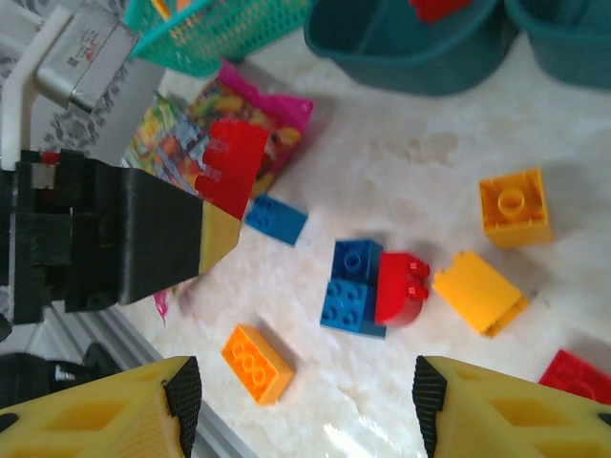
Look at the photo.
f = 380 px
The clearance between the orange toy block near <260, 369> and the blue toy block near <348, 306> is 6 cm.
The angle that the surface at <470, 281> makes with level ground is 1°.
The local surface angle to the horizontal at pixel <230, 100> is 32°.
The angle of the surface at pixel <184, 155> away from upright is 82°.
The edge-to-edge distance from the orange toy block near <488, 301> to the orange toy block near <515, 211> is 1 cm.
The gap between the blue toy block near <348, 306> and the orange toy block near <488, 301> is 4 cm.
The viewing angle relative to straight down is 42°.
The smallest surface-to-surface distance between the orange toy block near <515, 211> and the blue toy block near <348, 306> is 8 cm.
